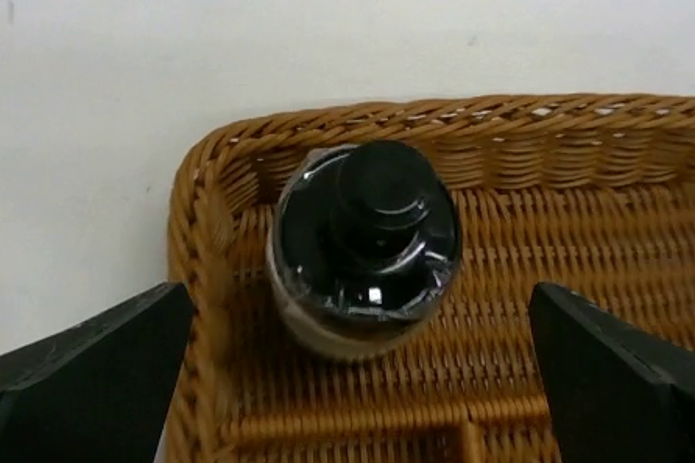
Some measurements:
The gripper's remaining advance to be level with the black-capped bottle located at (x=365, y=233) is 14 millimetres.
